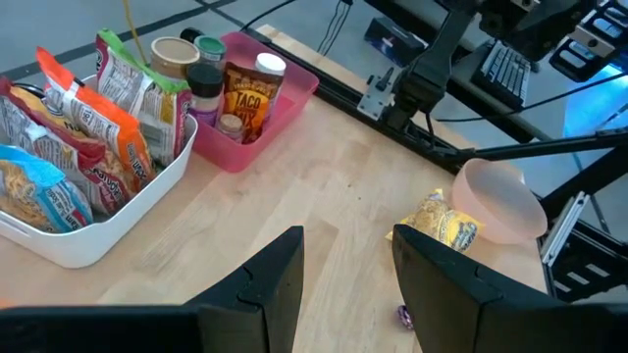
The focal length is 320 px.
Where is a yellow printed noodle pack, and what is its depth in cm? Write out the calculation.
Position in the image: (447, 225)
Opposite edges: (419, 205), (468, 246)
Size in pixels = sqrt((468 - 419)**2 + (246 - 205)**2) = 64 px
True size ~ 9.2 cm
Depth = focal length * true size / size in pixels = 320 * 9.2 / 64 = 46.0 cm
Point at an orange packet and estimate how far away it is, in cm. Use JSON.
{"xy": [108, 124], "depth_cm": 28.7}
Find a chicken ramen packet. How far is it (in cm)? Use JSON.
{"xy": [42, 199], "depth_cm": 23.1}
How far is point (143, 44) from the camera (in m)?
1.888
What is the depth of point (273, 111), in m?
0.576
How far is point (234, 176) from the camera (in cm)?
45.4
